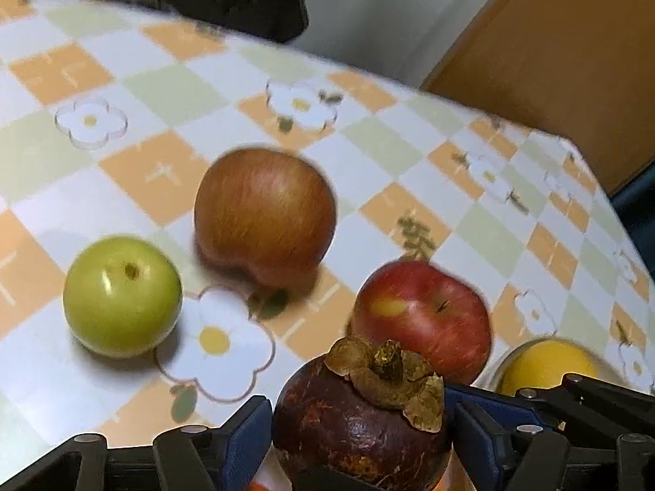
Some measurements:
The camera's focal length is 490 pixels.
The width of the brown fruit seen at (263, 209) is 6 centimetres.
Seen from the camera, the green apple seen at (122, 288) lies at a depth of 15 centimetres.
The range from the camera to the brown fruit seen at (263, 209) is 19 centimetres.
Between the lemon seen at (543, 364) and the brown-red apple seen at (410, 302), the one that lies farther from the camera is the lemon.
